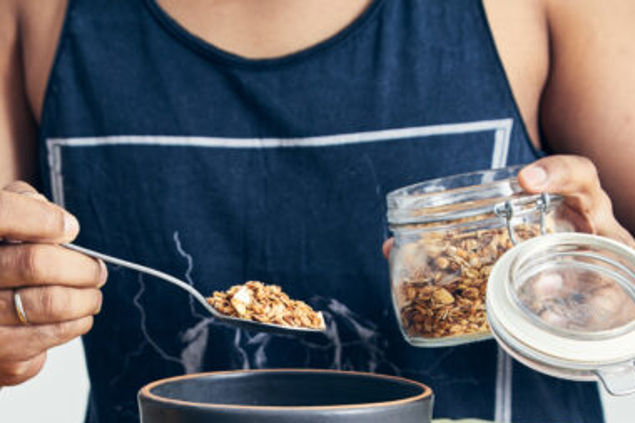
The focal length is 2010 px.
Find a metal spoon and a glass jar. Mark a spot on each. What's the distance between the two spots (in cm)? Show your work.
Metal spoon: pixel (203, 301), depth ≈ 114.5 cm
Glass jar: pixel (522, 281), depth ≈ 105.7 cm
Offset across the image ≈ 16.8 cm
Depth offset = 114.5 - 105.7 = 8.8 cm
Straight-line distance = √(offset across the image² + depth offset²) = √(16.8² + 8.8²) = 19.0 cm
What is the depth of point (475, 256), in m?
1.12
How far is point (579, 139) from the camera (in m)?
1.38
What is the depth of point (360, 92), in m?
1.37
